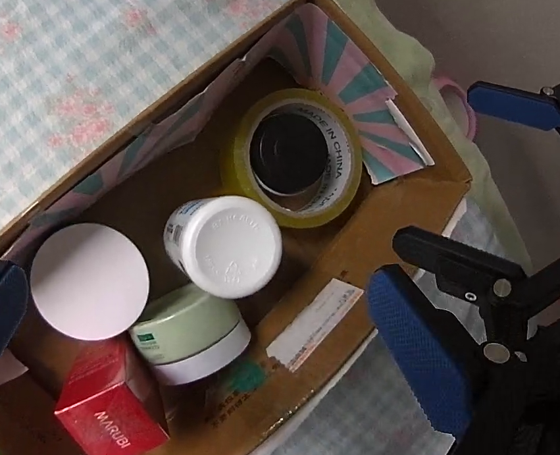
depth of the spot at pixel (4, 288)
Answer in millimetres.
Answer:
88 millimetres from the camera.
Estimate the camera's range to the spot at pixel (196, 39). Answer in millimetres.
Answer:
Its depth is about 281 millimetres.
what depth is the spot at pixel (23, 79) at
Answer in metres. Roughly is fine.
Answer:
The spot at pixel (23, 79) sits about 0.23 metres away.
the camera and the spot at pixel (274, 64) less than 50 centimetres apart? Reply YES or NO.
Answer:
YES.
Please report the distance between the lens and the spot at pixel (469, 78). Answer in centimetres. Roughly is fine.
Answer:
Roughly 51 centimetres from the viewpoint.
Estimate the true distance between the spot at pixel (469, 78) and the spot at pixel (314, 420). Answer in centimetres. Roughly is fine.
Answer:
I get 48 centimetres.
